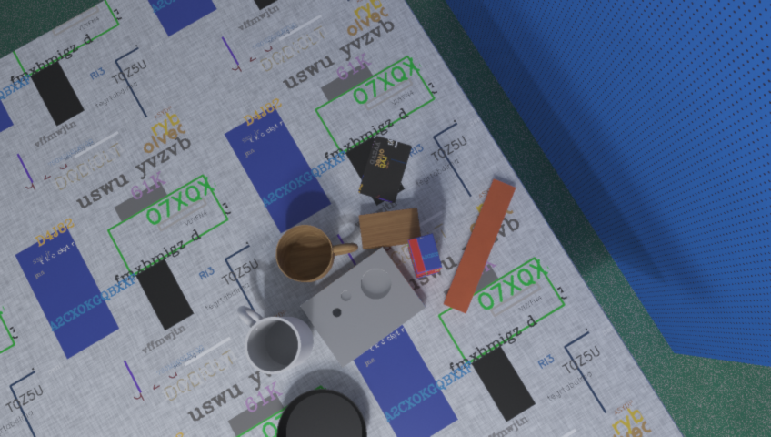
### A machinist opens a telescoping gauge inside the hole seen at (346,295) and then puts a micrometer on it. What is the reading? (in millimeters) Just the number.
14

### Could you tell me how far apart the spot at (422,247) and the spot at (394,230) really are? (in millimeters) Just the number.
103

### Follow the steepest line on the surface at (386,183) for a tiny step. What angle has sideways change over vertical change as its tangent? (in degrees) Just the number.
90

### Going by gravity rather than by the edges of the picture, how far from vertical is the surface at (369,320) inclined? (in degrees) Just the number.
90

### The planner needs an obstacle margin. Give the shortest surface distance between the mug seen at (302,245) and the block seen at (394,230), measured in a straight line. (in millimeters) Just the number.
8

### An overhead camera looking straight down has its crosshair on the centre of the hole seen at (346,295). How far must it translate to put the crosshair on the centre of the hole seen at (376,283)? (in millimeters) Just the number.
43

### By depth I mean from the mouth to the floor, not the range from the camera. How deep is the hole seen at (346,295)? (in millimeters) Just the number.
5

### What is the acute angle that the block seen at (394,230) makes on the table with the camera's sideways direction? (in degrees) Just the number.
7

